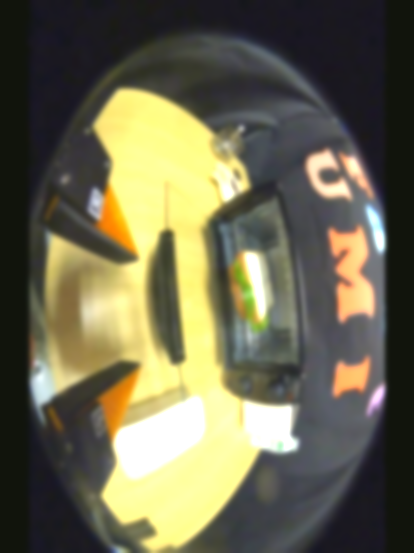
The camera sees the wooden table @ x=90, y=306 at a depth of 6.7in.
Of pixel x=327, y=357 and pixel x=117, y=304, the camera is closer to pixel x=117, y=304.
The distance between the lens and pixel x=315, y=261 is 26.4in.
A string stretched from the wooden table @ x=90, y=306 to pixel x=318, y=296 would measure 32.3in.
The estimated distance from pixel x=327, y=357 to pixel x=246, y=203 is 27.7in.
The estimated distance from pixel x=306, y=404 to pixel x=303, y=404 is 0.7in.
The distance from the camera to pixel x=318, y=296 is 25.4in.
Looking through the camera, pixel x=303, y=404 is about 23.4in away.
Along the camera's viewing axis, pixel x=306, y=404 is 23.0in out.
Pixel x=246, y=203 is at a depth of 12.3in.
